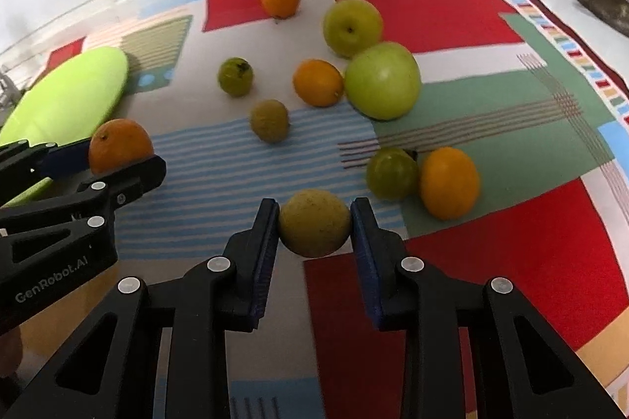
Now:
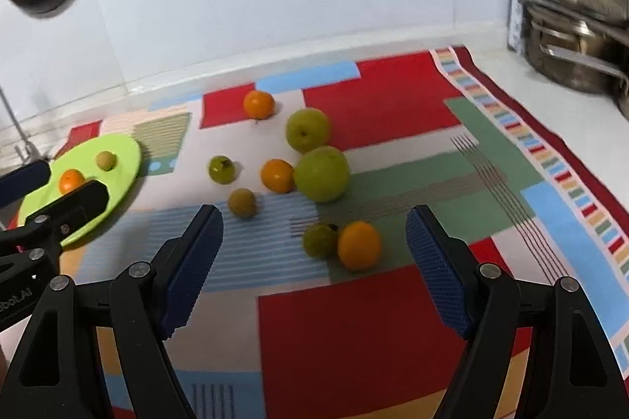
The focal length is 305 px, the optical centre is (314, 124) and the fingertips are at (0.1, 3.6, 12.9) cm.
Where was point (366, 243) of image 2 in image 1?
[461, 177]
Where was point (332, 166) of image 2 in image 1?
[403, 68]
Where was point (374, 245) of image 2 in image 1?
[472, 180]
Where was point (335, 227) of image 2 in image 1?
[414, 154]
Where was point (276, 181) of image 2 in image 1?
[320, 90]
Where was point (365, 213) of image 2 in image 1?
[439, 137]
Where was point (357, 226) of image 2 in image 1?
[446, 153]
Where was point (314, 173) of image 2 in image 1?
[381, 77]
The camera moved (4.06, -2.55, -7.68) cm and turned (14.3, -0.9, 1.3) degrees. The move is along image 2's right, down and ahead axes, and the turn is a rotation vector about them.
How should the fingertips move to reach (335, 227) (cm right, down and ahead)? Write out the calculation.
Same point in image 1: (414, 154)
Lens distortion: small
Without the rotation = (414, 154) rotated by (-14.3, 0.9, -1.3) degrees = (427, 232)
Disparity in x = 427 - 335 = 92 px
Pixels from centre = 427 - 314 = 113 px
Depth = (focal length * move right - pixels from centre * move ahead) / disparity = (305 * 4.06 - 113 * (-7.68)) / 92 = (1238.3 - (-867.84)) / 92 = 2106.14 / 92 = 22.9 cm
Right of the camera ~ 1.6 cm
Down from the camera ~ 8.1 cm
Offset = (right, down, depth) - fingertips = (1.6, 8.1, 22.9) - (0.1, 3.6, 12.9) = (1.5, 4.5, 10.0) cm
Is that point where the fingertips would close? no
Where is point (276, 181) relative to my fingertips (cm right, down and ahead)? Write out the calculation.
Same point in image 1: (320, 90)
Lens distortion: small
Without the rotation = (320, 90) rotated by (-14.3, 0.9, -1.3) degrees = (325, 166)
Disparity in x = 325 - 276 = 49 px
Pixels from centre = 325 - 314 = 11 px
Depth = (focal length * move right - pixels from centre * move ahead) / disparity = (305 * 4.06 - 11 * (-7.68)) / 49 = (1238.3 - (-84.48)) / 49 = 1322.78 / 49 = 27.0 cm
Right of the camera ~ -3.4 cm
Down from the camera ~ 5.2 cm
Offset = (right, down, depth) - fingertips = (-3.4, 5.2, 27.0) - (0.1, 3.6, 12.9) = (-3.5, 1.6, 14.1) cm
Is that point where the fingertips would close? no
